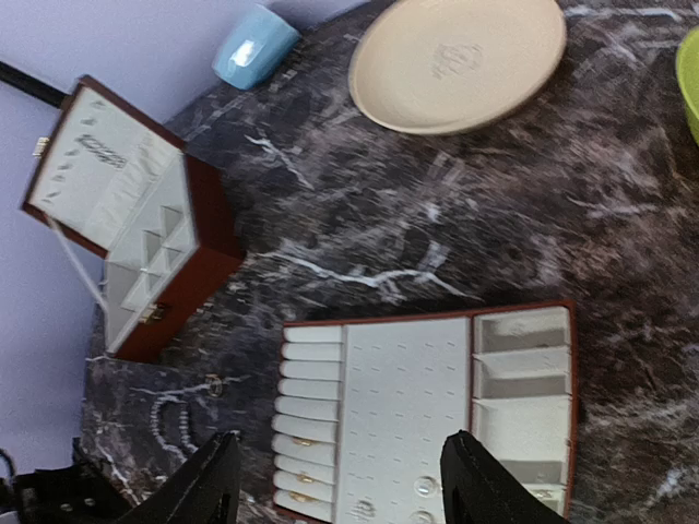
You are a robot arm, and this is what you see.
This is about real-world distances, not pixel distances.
* **point x=92, y=240 to point x=45, y=107 straight line:** 17.9 inches
* **real distance point x=280, y=271 to point x=470, y=201:** 7.2 inches
* **front-most of point x=16, y=322, point x=407, y=258:** point x=407, y=258
* **farthest of point x=40, y=433 and point x=470, y=201:** point x=40, y=433
